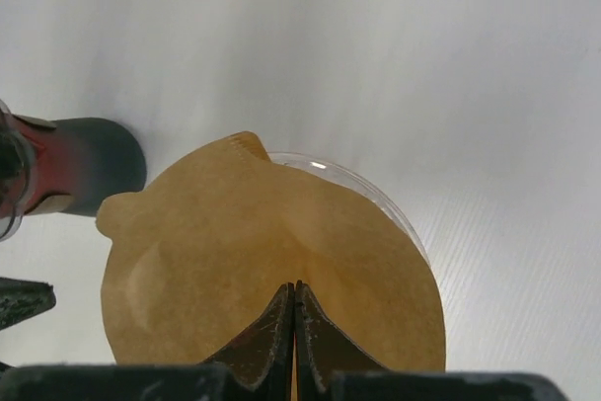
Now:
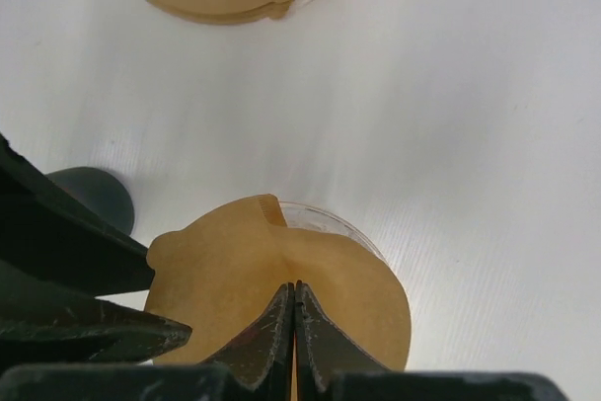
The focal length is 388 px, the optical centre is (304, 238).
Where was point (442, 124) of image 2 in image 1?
[496, 76]
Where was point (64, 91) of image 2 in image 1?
[78, 36]
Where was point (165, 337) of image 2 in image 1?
moved
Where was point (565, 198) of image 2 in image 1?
out of view
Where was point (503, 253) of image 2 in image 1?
[562, 232]
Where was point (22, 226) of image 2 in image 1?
moved
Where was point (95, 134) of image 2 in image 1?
[108, 84]
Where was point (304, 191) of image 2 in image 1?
[329, 151]
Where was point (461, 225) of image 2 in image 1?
[512, 197]
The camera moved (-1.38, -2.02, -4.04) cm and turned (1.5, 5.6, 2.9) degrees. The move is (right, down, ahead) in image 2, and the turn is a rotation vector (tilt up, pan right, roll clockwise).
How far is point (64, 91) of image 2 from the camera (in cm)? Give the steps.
Same point in image 1: (78, 36)
Lens distortion: small
Without the rotation = (78, 36) rotated by (-1.5, -5.6, -2.9) degrees = (17, 49)
Disparity in x = 17 - 64 = -47 px
Pixels from centre = 17 - 304 = -287 px
Depth = (focal length * move right - pixels from centre * move ahead) / disparity = (388 * (-1.38) - (-287) * (-4.04)) / (-47) = (-535.44 - 1159.48) / (-47) = -1694.92 / (-47) = 36.1 cm
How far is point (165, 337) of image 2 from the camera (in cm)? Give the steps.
Same point in image 1: it moved, so can't triangulate
Depth ≈ 14.2 cm
